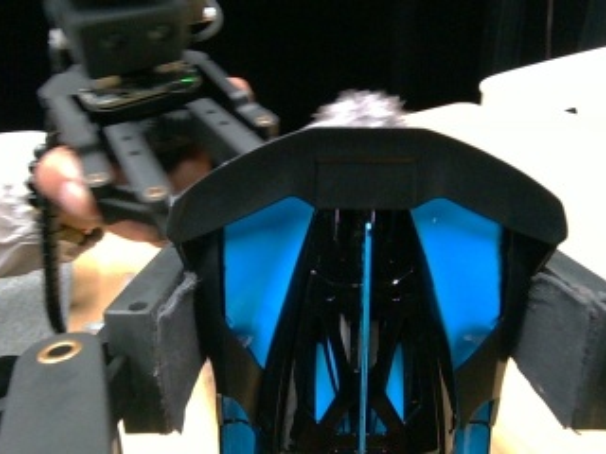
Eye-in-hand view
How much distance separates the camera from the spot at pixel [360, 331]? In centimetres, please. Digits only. 7.7
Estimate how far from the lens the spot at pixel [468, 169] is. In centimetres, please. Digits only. 6.7
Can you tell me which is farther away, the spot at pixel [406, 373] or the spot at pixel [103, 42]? spot at pixel [103, 42]
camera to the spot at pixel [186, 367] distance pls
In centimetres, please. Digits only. 7.6
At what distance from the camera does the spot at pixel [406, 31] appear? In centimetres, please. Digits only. 152.1
